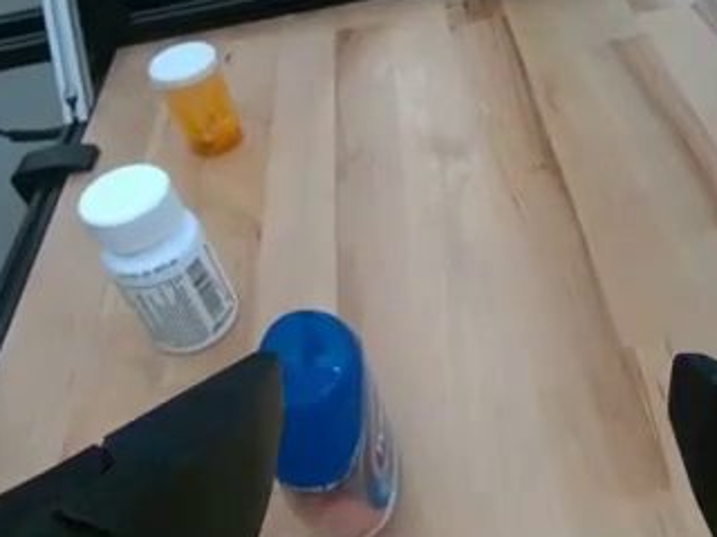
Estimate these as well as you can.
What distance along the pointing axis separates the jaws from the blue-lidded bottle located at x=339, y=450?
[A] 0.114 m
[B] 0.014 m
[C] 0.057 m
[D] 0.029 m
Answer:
A
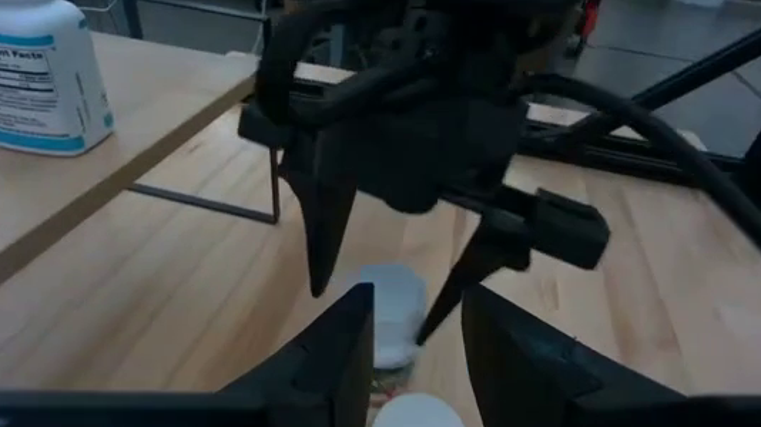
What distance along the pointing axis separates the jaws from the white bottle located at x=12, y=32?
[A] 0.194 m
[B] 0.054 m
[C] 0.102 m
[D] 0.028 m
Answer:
C
